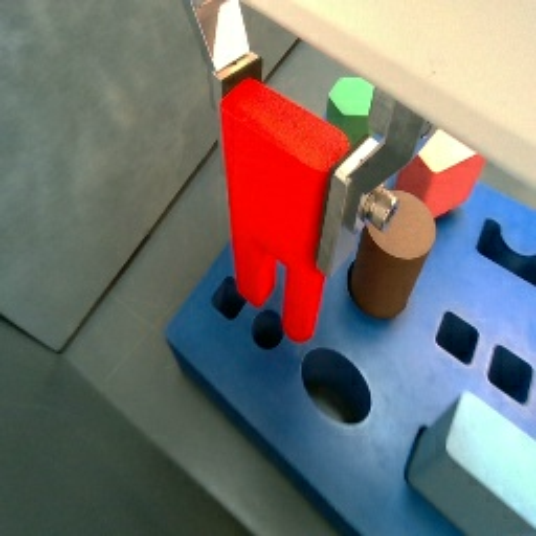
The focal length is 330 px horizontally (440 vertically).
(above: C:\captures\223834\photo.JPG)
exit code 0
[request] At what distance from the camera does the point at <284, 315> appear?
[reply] 17.5 cm.
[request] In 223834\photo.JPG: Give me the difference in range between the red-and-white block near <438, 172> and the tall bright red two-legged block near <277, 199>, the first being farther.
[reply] 8.0 cm.
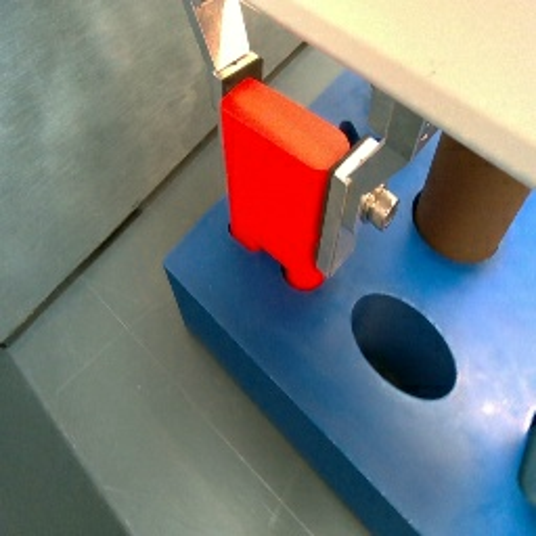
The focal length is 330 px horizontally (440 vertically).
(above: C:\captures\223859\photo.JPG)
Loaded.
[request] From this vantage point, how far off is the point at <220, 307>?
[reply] 15.2 cm.
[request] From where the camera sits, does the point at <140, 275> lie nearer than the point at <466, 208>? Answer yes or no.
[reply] No.
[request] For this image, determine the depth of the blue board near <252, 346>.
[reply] 14.1 cm.
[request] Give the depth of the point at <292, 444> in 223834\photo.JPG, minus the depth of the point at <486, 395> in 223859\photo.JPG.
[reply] 6.5 cm.
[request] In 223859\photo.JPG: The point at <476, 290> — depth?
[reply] 14.6 cm.
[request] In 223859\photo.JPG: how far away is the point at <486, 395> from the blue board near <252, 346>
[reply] 9.2 cm.
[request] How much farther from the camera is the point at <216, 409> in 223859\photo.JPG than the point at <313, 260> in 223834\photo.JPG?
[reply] 4.4 cm.
